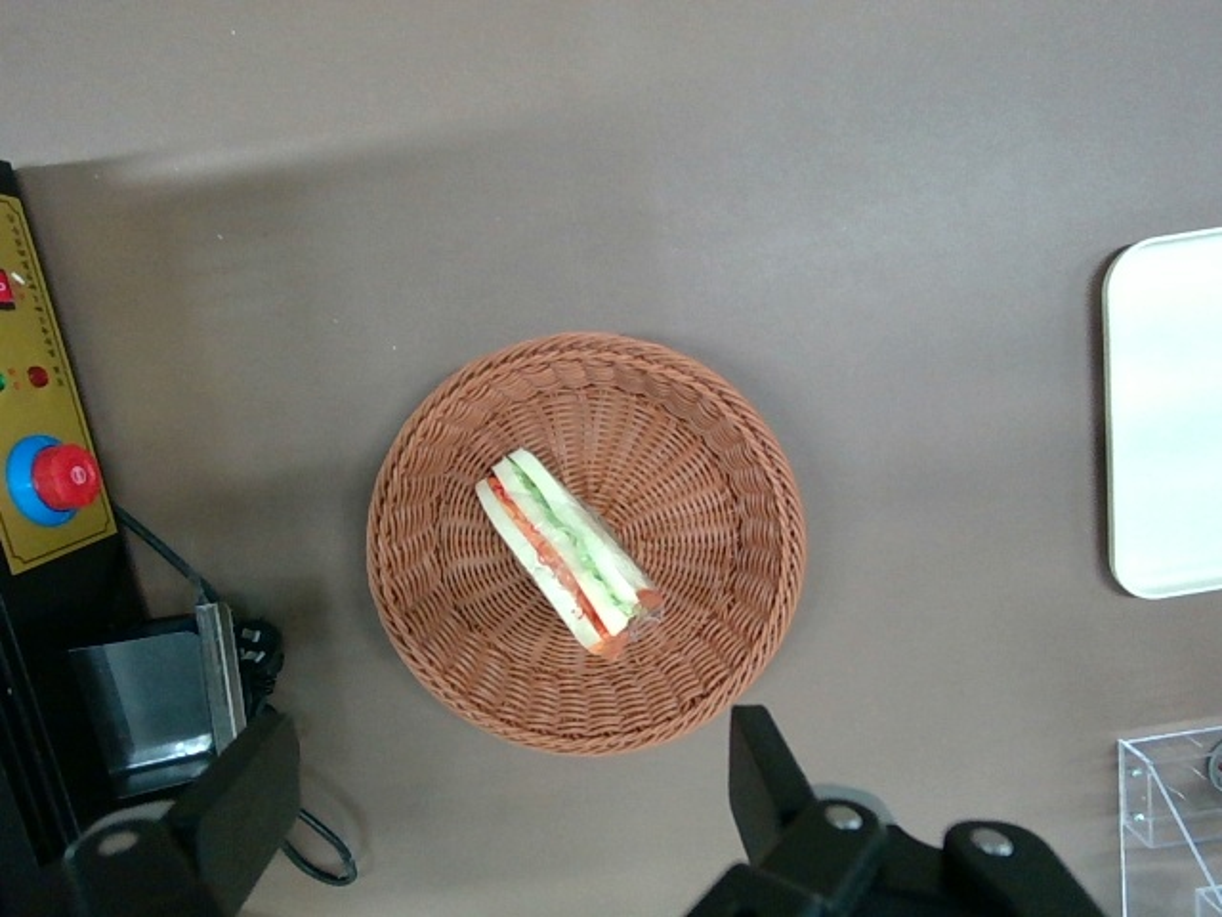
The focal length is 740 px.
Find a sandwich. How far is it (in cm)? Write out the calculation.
Location: (568, 547)
Endpoints: (532, 578), (599, 522)
Apparent span = √((599 - 532)² + (578 - 522)²) = 87 px
Actual span ≈ 5.5 cm
Depth = focal length × actual span / apparent span = 740 × 5.5 / 87 = 46.8 cm
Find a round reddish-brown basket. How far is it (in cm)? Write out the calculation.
Location: (442, 593)
Endpoints: (367, 543), (806, 543)
Apparent span = 806 - 367 = 439 px
Actual span ≈ 29.2 cm
Depth = focal length × actual span / apparent span = 740 × 29.2 / 439 = 49.2 cm
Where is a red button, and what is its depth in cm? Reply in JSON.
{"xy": [63, 474], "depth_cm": 48.3}
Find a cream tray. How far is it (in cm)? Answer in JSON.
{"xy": [1171, 442], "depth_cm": 53.9}
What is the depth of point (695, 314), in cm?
52.0
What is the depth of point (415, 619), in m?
0.51
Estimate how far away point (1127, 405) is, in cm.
53.2
